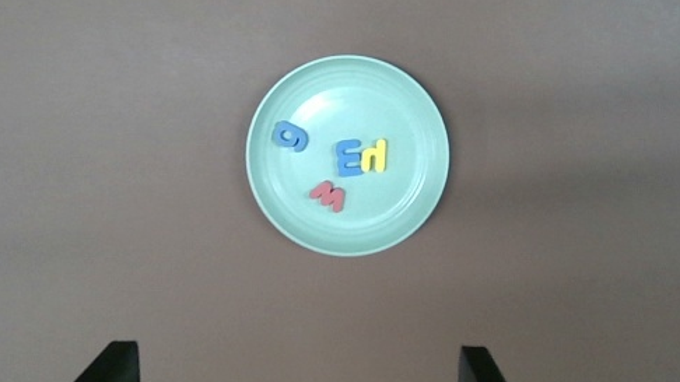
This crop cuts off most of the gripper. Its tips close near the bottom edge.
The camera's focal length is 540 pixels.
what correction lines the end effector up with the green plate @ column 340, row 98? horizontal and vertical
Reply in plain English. Needs 1.6 centimeters to the right and 9.8 centimeters up to point at the green plate.
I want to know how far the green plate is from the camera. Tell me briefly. 54.5 centimeters or so.
